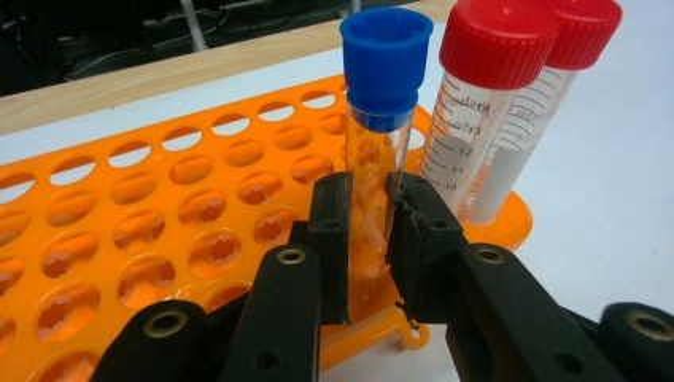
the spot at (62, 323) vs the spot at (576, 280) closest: The spot at (62, 323)
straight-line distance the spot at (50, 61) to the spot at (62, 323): 172.4 centimeters
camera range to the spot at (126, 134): 15.7 centimeters
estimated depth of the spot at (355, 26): 5.5 centimeters
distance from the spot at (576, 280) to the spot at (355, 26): 16.4 centimeters
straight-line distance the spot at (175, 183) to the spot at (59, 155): 5.8 centimeters
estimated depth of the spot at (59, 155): 14.9 centimeters
